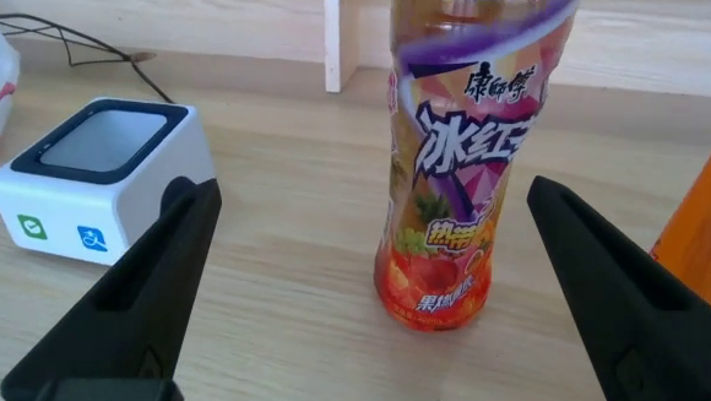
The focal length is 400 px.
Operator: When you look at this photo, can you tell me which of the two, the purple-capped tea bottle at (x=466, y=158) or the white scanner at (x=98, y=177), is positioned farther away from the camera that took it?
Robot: the white scanner
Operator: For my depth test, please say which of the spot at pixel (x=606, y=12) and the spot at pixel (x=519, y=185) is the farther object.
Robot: the spot at pixel (x=606, y=12)
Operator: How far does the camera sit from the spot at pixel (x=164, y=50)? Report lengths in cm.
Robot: 62.5 cm
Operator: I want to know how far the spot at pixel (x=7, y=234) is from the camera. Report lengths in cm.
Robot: 28.2 cm
